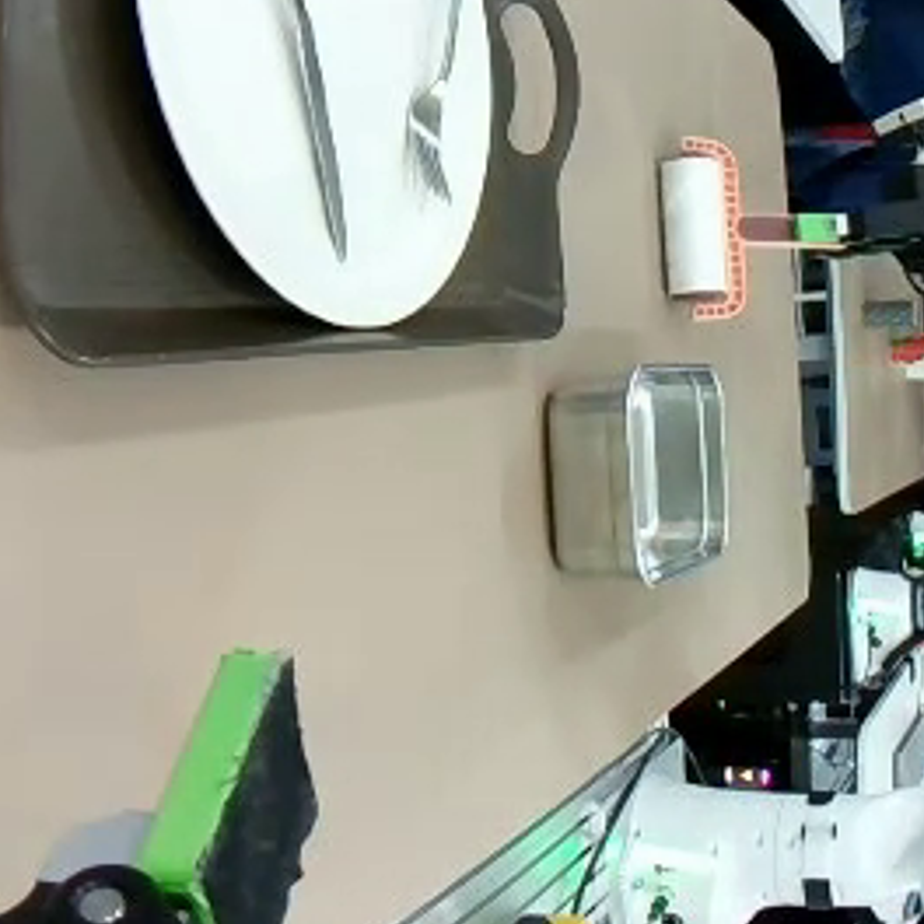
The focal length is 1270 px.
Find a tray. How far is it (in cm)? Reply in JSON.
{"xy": [124, 271], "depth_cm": 39.6}
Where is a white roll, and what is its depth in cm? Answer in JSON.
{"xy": [698, 271], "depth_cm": 90.8}
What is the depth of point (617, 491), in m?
0.683
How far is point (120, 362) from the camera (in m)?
0.366
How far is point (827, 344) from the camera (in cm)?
224.6
